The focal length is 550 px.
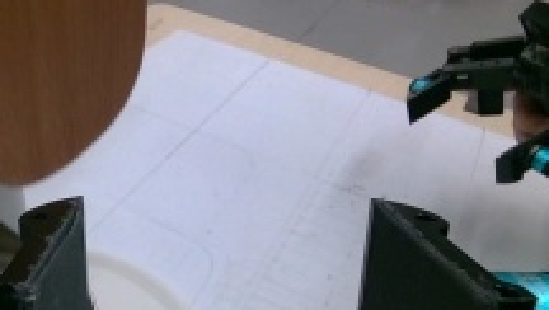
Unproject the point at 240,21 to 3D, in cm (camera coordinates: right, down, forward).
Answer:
(-14.9, -53.7, 231.5)

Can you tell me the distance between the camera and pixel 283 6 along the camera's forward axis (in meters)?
2.516

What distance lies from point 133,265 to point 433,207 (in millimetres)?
279

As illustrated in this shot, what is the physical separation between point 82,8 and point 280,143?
409 millimetres

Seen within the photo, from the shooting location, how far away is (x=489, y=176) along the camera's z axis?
578 millimetres

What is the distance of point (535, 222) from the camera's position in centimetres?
53.1

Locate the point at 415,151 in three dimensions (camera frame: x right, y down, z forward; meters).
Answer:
(0.137, -0.002, 0.589)

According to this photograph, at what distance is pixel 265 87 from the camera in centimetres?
63.6

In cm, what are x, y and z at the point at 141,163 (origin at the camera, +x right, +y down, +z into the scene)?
(-12.0, 0.8, 48.5)

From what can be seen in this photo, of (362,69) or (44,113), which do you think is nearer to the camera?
(44,113)

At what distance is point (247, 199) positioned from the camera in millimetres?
476

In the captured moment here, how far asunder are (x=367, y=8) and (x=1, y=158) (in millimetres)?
2633

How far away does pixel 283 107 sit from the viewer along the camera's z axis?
1.998 ft

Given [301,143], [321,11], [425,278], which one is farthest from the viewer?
[321,11]

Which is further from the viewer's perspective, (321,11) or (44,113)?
(321,11)

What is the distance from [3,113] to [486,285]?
115 mm

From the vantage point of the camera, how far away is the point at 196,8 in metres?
2.341

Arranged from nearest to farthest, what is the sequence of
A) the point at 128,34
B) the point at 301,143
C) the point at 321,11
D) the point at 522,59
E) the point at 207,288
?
the point at 128,34 < the point at 207,288 < the point at 522,59 < the point at 301,143 < the point at 321,11

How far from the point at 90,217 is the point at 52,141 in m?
0.281

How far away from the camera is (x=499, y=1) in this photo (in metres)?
2.997

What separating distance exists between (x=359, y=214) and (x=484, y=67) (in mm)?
146

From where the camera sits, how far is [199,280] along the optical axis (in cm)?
39.1
